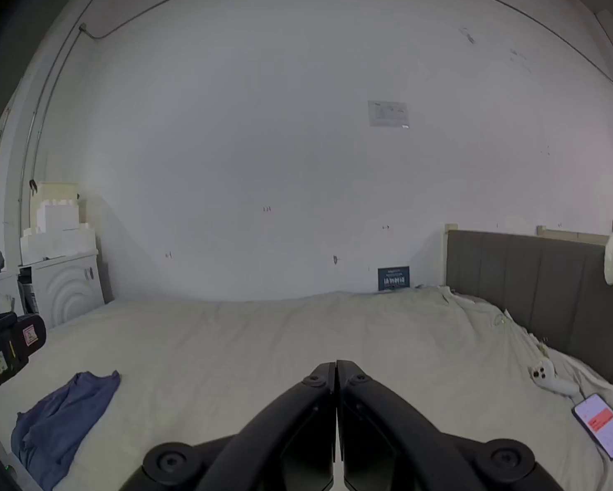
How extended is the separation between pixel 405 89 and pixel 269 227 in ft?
3.605

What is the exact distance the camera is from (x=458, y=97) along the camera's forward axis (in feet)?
3.474

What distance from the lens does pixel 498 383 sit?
1.058 ft

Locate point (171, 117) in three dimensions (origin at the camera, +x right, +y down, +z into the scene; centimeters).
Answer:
(-86.7, -79.8, 119.8)

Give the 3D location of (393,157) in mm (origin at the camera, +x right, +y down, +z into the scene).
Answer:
(449, -473, 1141)

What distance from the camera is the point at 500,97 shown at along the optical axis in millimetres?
1013

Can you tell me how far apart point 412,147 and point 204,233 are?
122.8 cm

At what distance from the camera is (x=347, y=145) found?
115.4 cm

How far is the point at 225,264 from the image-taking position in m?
1.254

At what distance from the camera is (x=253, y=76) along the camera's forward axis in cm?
114.5

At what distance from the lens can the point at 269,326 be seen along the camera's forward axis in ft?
2.705

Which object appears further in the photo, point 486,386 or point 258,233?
point 258,233

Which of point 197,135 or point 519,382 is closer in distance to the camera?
point 519,382

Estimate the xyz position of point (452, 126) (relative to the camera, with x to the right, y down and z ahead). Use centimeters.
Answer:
(81.8, -71.7, 108.7)

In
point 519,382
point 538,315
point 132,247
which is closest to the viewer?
point 519,382

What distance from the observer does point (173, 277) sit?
1.286 meters

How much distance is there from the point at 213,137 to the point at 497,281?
4.945 ft

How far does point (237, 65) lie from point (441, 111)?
124.1 centimetres

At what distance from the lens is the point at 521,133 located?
3.355 feet

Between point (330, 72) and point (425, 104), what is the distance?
1.883 feet

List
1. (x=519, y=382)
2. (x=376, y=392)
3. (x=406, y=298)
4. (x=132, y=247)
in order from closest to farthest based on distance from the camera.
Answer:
1. (x=376, y=392)
2. (x=519, y=382)
3. (x=406, y=298)
4. (x=132, y=247)

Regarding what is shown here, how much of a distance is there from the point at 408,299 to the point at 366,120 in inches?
36.95

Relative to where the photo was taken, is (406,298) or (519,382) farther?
(406,298)
